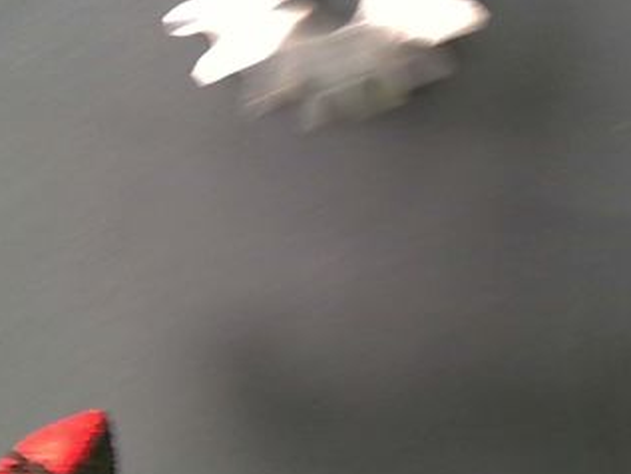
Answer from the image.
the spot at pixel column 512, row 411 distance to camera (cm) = 15
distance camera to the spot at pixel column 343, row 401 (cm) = 15
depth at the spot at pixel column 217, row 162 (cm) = 14
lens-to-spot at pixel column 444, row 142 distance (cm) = 13
